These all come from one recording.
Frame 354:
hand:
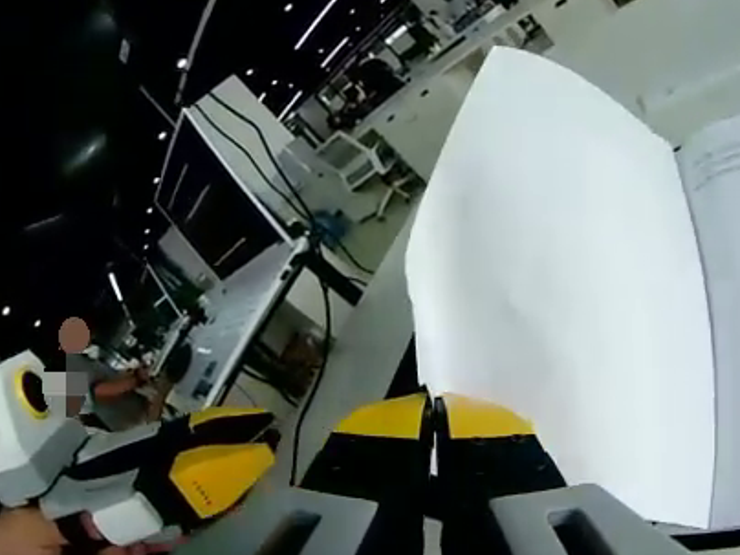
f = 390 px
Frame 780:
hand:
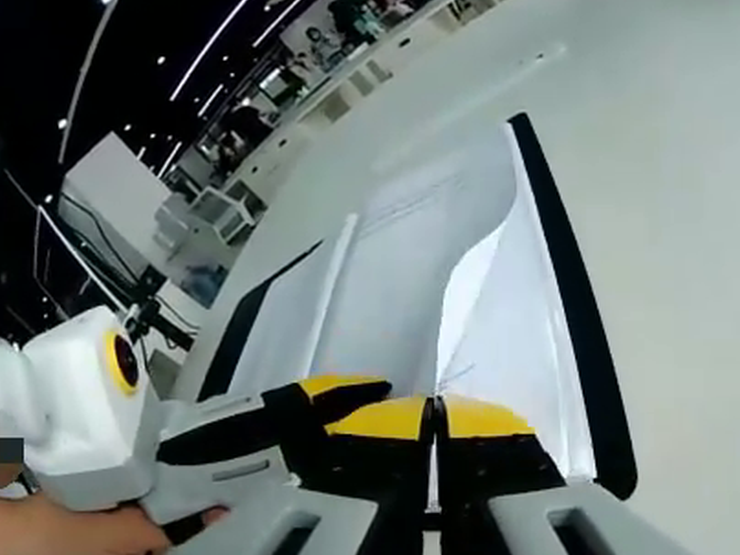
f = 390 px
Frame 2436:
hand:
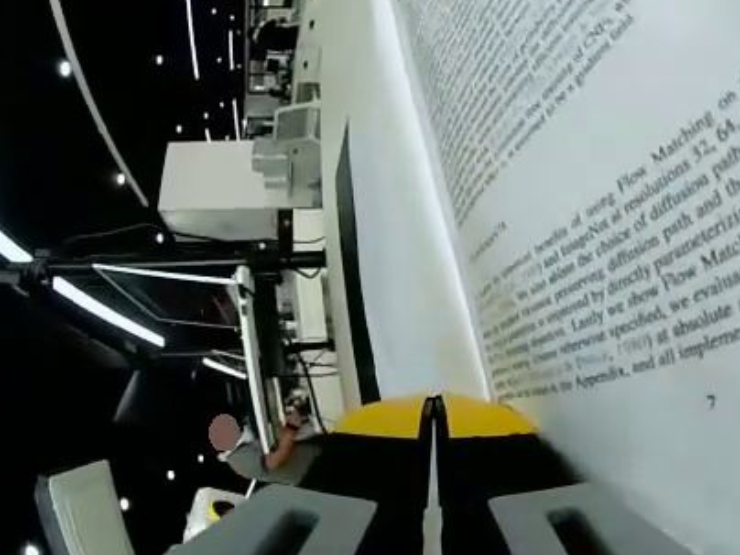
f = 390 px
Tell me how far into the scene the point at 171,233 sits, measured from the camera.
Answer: Roughly 185.1 in.
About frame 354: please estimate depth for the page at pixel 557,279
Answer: Its depth is about 5.7 in.
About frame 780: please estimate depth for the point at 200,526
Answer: Somewhere near 5.0 in.
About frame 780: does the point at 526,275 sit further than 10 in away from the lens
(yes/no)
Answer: No
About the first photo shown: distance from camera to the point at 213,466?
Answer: The point at 213,466 sits about 5.8 in away.
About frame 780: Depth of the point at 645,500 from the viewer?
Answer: That's 3.6 in.
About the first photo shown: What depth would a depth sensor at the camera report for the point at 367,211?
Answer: Around 140.6 in.
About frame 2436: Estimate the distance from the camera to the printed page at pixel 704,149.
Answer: 1.3 in from the camera.
